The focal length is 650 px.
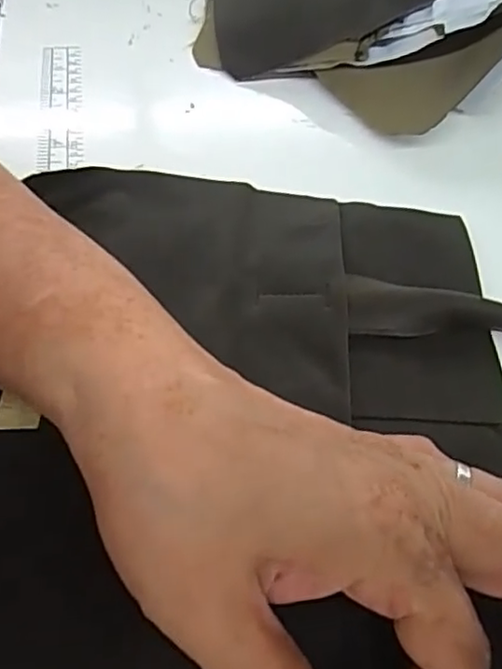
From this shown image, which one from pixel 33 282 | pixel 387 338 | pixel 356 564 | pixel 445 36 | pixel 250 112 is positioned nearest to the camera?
pixel 356 564

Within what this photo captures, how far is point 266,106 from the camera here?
15.07 inches

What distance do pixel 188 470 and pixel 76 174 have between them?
19.2 cm

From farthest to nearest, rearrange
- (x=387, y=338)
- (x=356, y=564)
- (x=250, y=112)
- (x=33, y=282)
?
(x=250, y=112) → (x=387, y=338) → (x=33, y=282) → (x=356, y=564)

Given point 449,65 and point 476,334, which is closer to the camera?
point 476,334

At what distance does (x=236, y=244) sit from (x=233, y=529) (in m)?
0.153

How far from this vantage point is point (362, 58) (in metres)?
0.372

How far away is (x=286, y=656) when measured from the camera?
0.175m

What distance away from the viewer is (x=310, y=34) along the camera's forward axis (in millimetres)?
379

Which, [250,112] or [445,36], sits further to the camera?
[250,112]

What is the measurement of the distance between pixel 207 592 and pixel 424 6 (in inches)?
13.14

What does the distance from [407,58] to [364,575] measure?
30.3 centimetres

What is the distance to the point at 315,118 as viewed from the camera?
373 millimetres

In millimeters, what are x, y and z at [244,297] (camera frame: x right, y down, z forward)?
(-3, -16, 272)

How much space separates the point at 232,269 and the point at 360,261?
0.059 metres

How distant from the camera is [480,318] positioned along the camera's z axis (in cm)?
27.4

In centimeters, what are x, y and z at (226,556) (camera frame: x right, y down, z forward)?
(-0.6, 5.3, 16.4)

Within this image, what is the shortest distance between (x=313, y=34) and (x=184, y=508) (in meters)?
0.316

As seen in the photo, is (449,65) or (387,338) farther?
(449,65)

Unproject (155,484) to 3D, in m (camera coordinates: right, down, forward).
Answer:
(-0.023, 0.036, 0.163)

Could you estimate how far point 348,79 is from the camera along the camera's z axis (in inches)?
14.75

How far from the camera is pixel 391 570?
0.160 meters

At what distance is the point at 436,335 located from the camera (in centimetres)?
27.1
